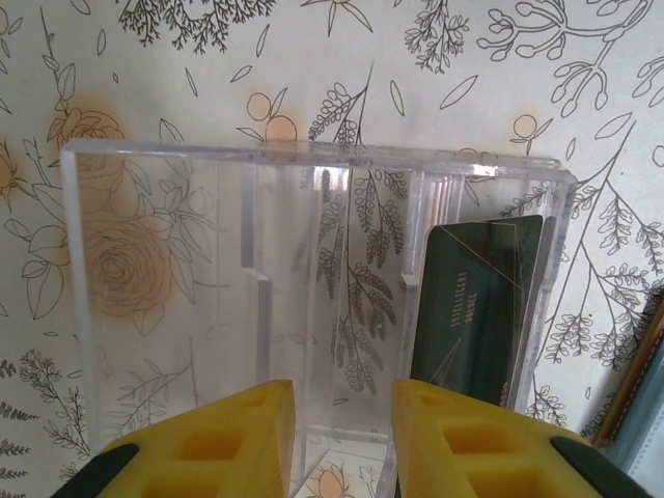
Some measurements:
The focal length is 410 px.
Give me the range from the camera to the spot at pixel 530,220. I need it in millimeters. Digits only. 108
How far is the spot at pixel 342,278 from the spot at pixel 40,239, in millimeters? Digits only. 114
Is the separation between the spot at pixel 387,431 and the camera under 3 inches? Nope
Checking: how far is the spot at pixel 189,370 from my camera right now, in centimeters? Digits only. 15.6
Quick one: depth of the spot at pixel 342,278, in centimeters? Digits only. 14.0
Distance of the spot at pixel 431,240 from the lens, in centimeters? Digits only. 8.8
